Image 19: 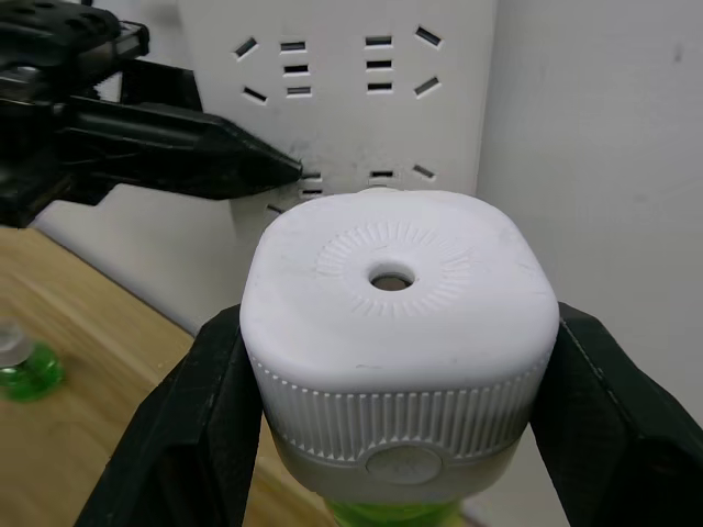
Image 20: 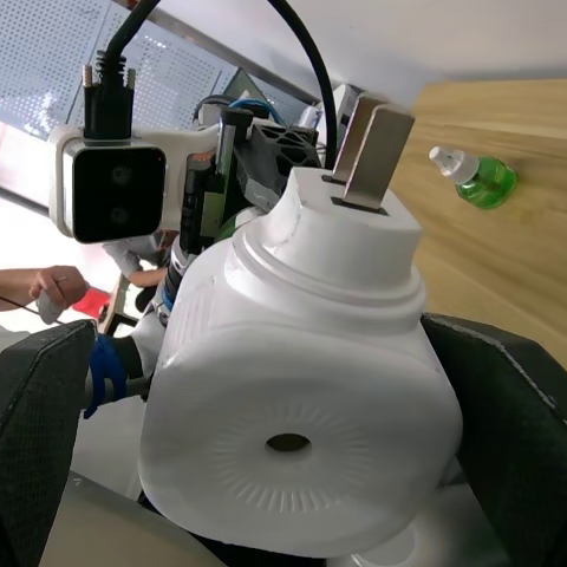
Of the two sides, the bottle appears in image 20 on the right.
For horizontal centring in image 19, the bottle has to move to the right.
